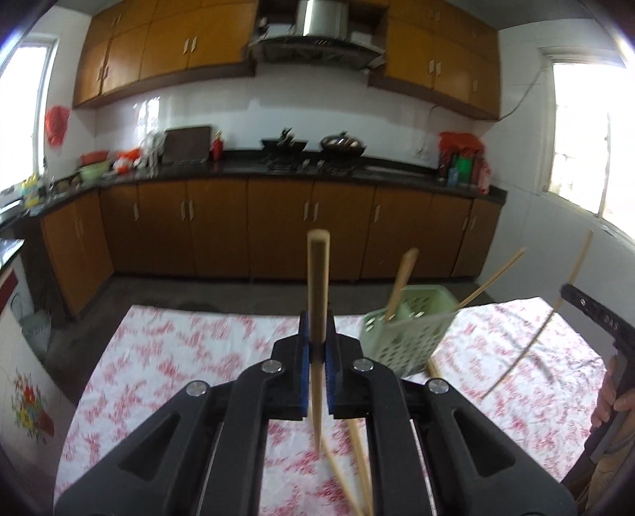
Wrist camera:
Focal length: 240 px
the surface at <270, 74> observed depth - 148 centimetres.
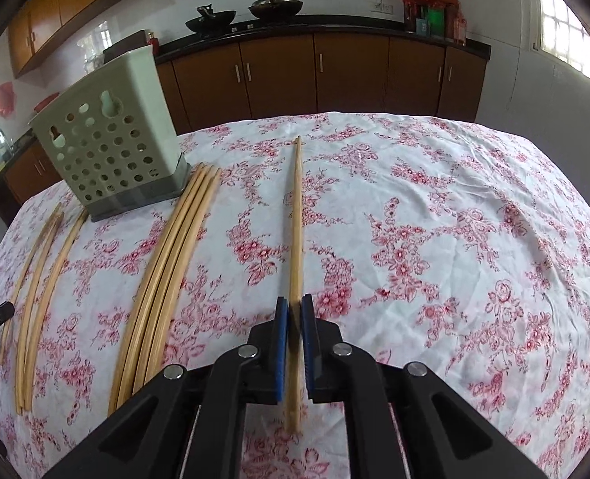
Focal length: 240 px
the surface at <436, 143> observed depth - 26 centimetres.
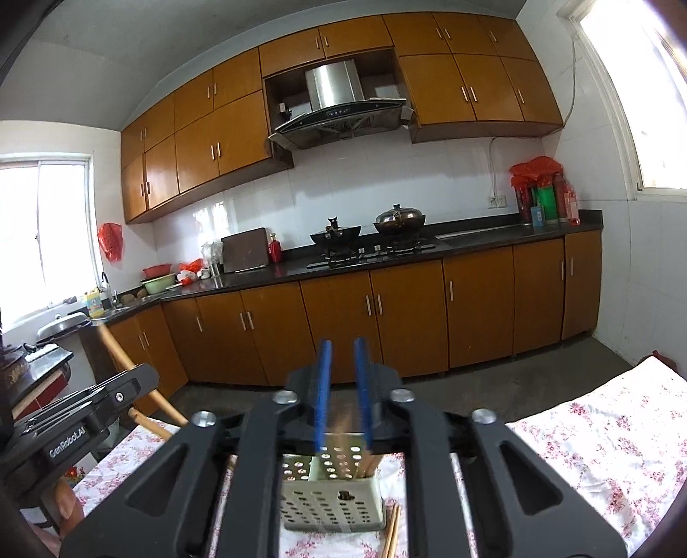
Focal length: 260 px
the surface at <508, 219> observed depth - 168 centimetres.
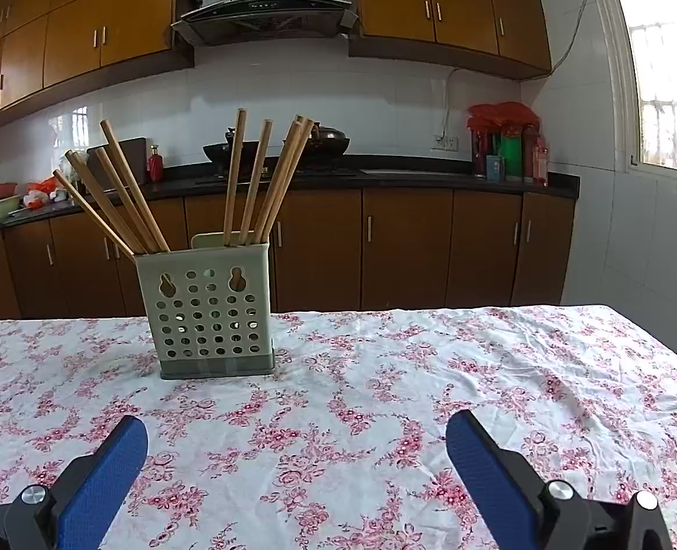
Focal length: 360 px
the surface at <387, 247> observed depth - 161 centimetres.
